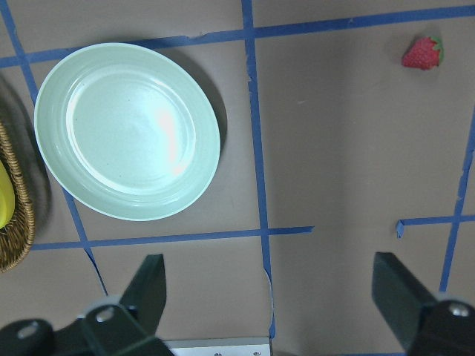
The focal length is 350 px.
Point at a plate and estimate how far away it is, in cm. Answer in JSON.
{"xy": [128, 133], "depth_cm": 38.3}
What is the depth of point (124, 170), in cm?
40.1
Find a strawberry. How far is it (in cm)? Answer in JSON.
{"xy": [424, 55], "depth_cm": 32.1}
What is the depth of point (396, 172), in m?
0.400
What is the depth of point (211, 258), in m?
0.461
